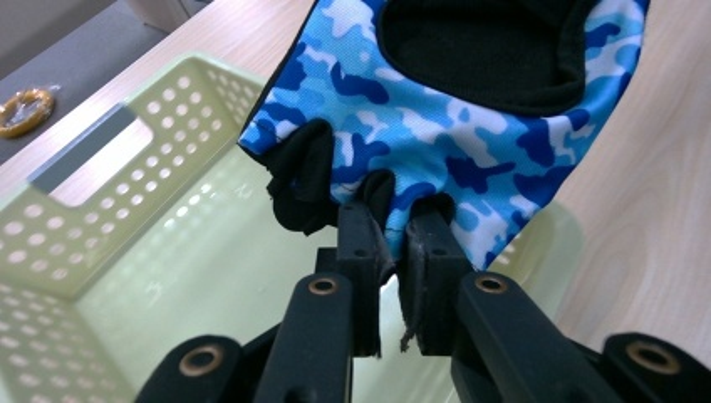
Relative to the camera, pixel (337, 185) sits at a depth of 9 centimetres.
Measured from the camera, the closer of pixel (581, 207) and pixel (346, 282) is pixel (346, 282).
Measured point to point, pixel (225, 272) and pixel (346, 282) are 22 centimetres apart.
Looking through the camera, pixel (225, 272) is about 26 centimetres away.
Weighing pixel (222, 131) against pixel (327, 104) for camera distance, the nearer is pixel (327, 104).
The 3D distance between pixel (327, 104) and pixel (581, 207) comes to 22 centimetres.
